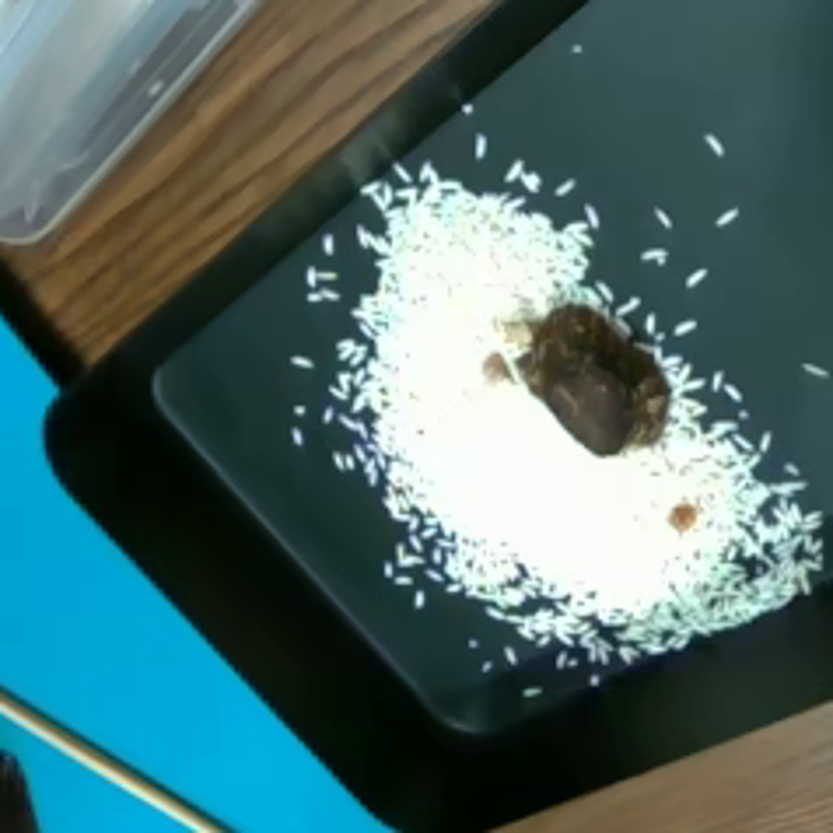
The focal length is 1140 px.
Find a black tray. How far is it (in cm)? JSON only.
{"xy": [698, 26], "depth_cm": 26.4}
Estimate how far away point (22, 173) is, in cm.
32.1
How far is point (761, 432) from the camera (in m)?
0.308
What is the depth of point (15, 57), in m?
0.206
